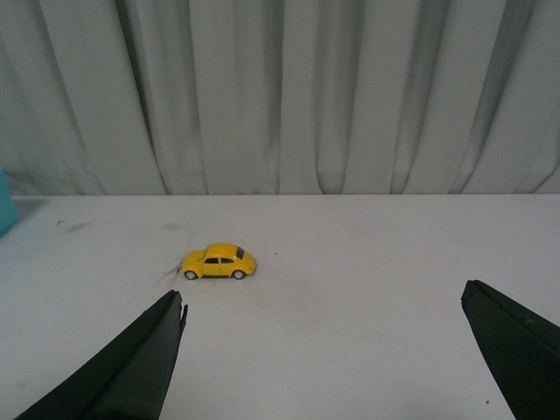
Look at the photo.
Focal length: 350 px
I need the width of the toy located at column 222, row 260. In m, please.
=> 0.043 metres
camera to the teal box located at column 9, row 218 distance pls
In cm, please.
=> 59.3 centimetres
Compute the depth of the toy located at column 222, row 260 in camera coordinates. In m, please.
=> 0.458 metres
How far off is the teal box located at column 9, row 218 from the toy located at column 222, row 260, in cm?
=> 41.6 centimetres
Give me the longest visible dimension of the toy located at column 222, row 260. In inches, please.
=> 3.8 inches
